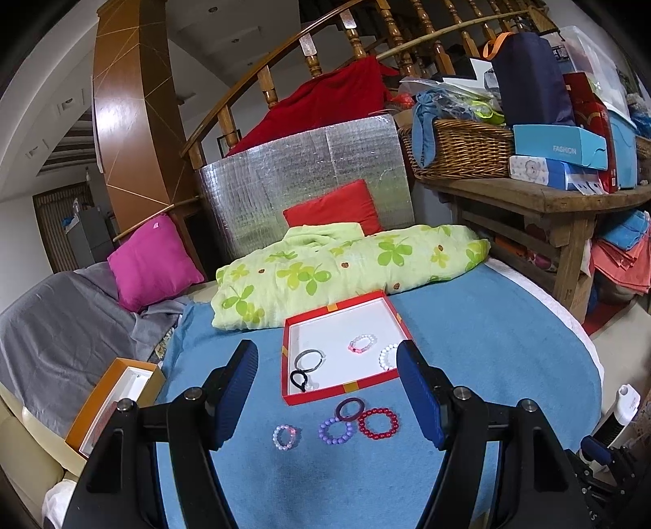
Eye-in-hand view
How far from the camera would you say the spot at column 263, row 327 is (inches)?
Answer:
26.8
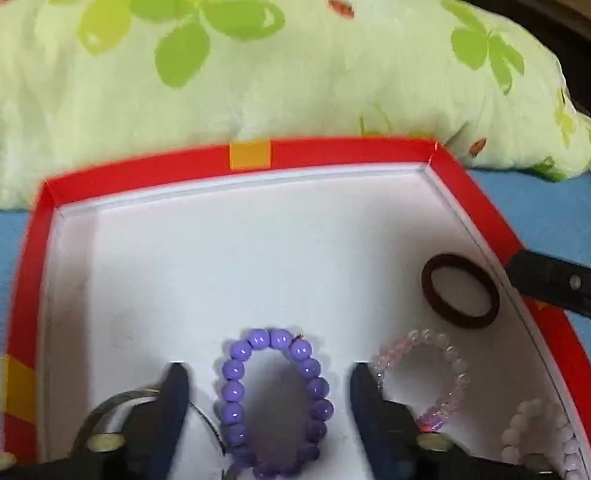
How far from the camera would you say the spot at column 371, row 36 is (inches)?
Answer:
8.2
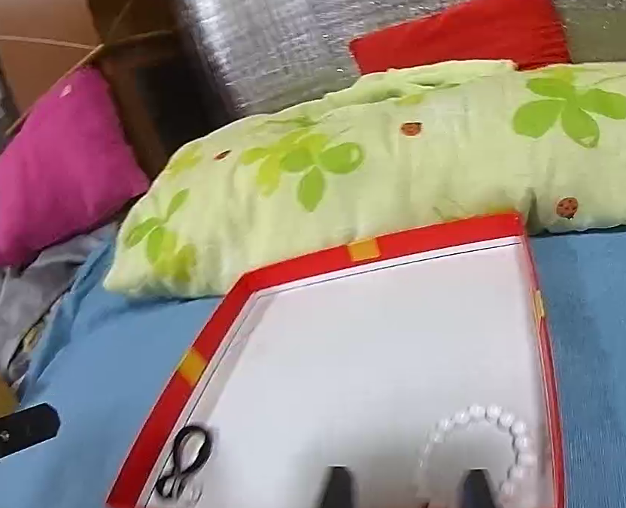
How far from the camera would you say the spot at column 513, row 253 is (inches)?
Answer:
13.6
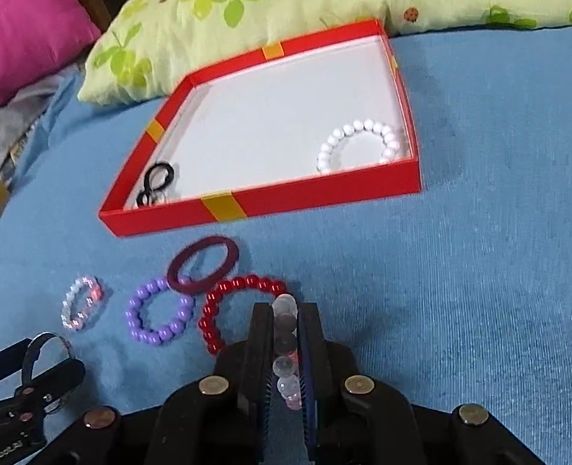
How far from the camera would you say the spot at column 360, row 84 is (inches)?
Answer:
13.3
